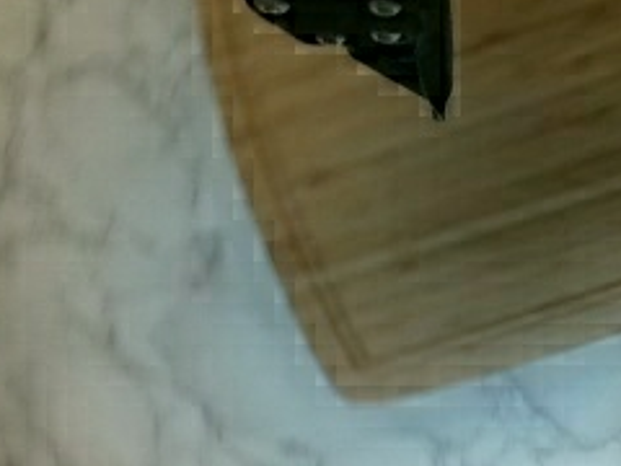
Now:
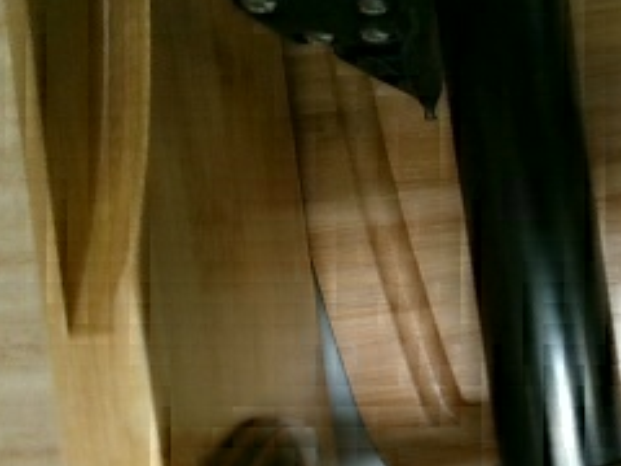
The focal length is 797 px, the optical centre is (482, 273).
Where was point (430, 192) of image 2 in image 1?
[340, 263]
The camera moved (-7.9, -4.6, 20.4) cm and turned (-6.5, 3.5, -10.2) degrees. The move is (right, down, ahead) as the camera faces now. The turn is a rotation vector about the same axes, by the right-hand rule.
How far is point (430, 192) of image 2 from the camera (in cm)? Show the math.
In image 1: (340, 263)
Lens distortion: small
Corrected for the turn = (340, 263) rotated by (6.5, -3.5, 10.2) degrees = (300, 142)
Disparity in x = 300 - 430 = -130 px
Pixels from centre = 300 - 482 = -182 px
Depth = (focal length * move right - pixels from centre * move ahead) / disparity = (797 * (-7.9) - (-182) * 20.4) / (-130) = (-6296.3 - (-3712.8)) / (-130) = -2583.5 / (-130) = 19.9 cm
